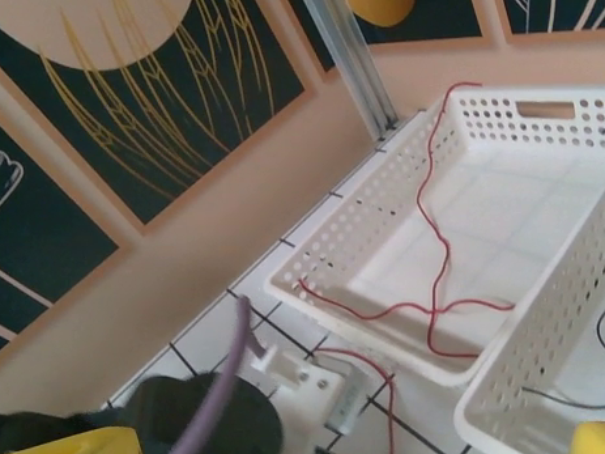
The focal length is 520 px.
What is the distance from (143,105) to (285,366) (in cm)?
45.9

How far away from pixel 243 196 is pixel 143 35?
0.804 feet

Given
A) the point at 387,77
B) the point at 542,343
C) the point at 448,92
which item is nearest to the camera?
the point at 542,343

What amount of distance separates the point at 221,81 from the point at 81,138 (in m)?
0.194

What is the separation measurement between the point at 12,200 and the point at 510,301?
55.3 cm

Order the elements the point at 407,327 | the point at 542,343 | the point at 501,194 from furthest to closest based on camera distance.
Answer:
1. the point at 501,194
2. the point at 407,327
3. the point at 542,343

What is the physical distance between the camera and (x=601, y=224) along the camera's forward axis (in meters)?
0.382

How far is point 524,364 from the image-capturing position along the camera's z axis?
34.4 cm

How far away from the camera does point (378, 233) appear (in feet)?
1.941

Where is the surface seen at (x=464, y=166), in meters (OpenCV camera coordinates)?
(0.200, -0.074, 0.628)

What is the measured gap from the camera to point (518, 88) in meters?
0.551

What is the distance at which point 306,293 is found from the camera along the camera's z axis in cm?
54.3

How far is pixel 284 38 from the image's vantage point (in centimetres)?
75.5

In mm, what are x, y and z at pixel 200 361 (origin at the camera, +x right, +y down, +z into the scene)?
(-120, 159, 611)

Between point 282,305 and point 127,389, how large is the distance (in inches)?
9.04

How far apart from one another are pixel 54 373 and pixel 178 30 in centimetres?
46.5

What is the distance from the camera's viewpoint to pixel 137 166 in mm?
685

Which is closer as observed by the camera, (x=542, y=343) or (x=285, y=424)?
(x=285, y=424)

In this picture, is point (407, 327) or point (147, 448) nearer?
point (147, 448)

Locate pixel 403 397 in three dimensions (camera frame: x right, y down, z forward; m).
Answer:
(0.087, 0.147, 0.433)

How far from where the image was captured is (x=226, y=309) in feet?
2.179

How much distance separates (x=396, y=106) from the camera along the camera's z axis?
33.02 inches

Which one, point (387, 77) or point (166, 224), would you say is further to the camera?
point (387, 77)
